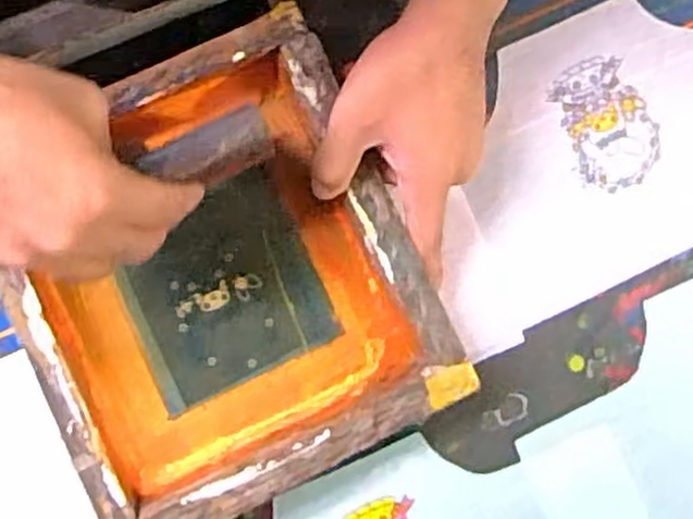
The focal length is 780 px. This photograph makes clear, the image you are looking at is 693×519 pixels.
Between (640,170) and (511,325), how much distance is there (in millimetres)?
130

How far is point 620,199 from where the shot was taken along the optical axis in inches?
20.35

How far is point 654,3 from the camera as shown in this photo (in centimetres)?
51.5

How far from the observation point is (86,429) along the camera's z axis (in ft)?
1.385

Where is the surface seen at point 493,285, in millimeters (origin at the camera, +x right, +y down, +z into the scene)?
(91, 15, 506)

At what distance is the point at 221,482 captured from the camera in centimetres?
43.7

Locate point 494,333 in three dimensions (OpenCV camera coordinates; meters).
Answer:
(0.091, 0.045, 0.512)

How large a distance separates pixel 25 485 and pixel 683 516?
40.9cm

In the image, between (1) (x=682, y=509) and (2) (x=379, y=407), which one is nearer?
(2) (x=379, y=407)

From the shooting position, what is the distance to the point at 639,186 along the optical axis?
20.40 inches

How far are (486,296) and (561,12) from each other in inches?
7.44

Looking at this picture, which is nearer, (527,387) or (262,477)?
(262,477)

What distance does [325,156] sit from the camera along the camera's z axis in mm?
423

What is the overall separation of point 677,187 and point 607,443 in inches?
6.63

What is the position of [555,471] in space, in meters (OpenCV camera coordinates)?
(0.128, 0.130, 0.522)

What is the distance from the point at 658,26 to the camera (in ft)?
1.686

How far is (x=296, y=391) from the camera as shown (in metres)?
0.487

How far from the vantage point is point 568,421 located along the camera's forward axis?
0.523m

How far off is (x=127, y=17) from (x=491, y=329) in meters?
0.293

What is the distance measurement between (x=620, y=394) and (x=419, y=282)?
0.547ft

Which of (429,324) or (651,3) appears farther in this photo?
(651,3)
